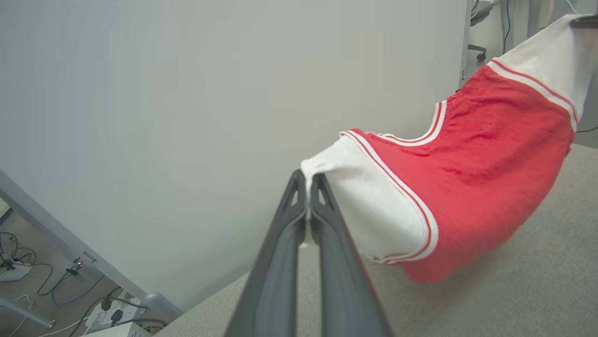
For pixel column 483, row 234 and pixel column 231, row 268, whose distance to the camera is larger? Pixel column 231, row 268
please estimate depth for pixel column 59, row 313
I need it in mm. 936 millimetres
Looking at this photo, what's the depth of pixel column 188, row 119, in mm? 471 millimetres
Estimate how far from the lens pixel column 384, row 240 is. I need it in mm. 155 millimetres
